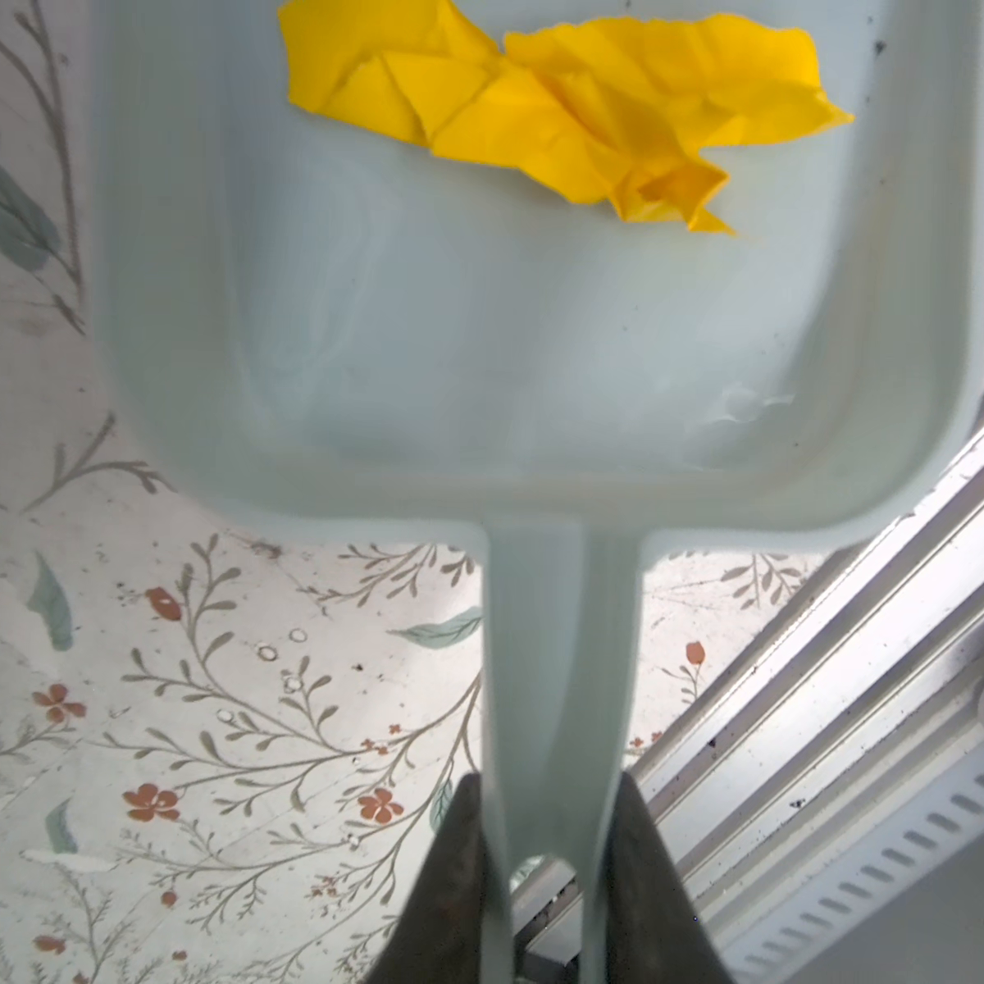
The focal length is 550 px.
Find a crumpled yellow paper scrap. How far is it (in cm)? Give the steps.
Position in the image: (553, 111)
Opposite edges: (291, 102), (830, 129)
Apparent size = sqrt((830 - 291)**2 + (129 - 102)**2) = 540 px
Actual size ~ 9.1 cm
Depth = focal length * actual size / apparent size = 550 * 9.1 / 540 = 9.3 cm
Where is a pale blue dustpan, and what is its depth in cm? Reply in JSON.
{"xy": [537, 341], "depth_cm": 10.5}
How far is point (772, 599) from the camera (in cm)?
16.4
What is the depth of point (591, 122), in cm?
9.0
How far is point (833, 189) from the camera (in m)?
0.101
